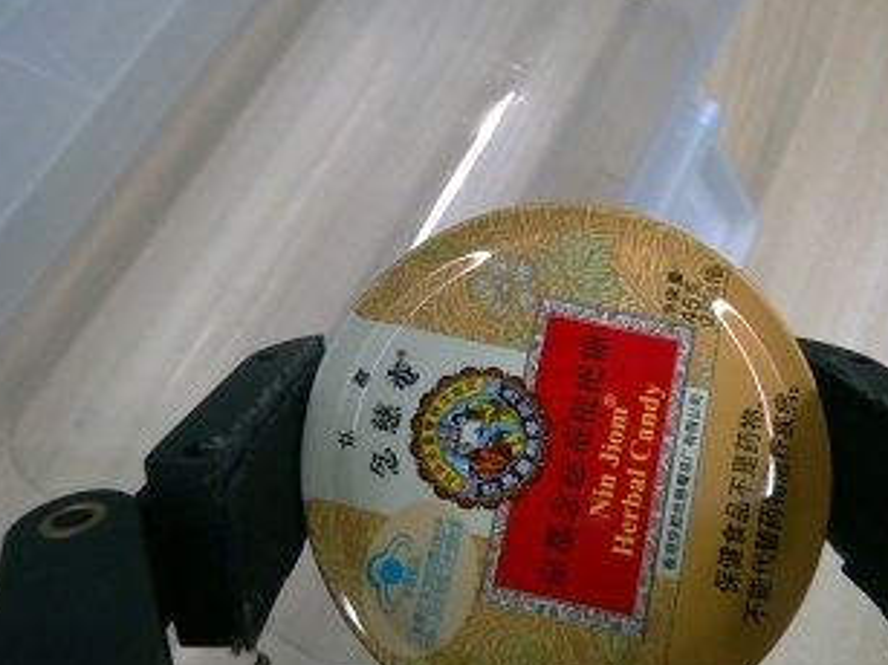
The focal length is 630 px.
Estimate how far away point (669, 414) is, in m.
0.076
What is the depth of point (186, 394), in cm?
24.0
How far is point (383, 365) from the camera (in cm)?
7.9
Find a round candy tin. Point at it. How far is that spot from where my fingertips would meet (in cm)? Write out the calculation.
Where the fingertips would meet: at (551, 377), depth ≈ 11.4 cm
Round candy tin: at (568, 461), depth ≈ 7.7 cm
Forward = object depth - fingertip depth = 7.7 - 11.4 = -3.7 cm
Right of the fingertips ≈ -0.1 cm
Down from the fingertips ≈ 0.8 cm
Total distance = √(forward² + right² + down²) = √((-3.7)² + (-0.1)² + 0.8²) = 3.8 cm
